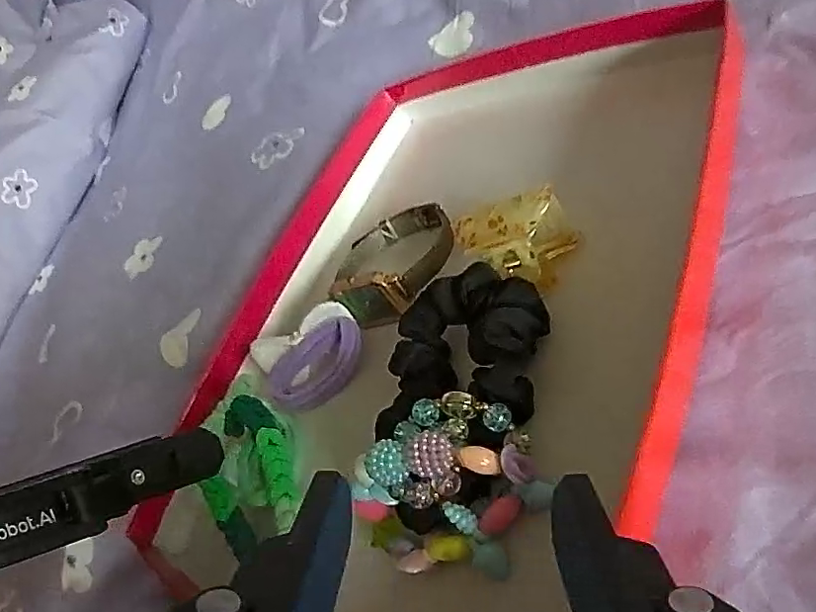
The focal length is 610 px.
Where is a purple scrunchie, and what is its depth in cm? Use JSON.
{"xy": [333, 345], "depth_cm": 25.5}
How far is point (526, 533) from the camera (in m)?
0.166
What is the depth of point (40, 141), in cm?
56.2
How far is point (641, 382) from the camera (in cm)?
17.3
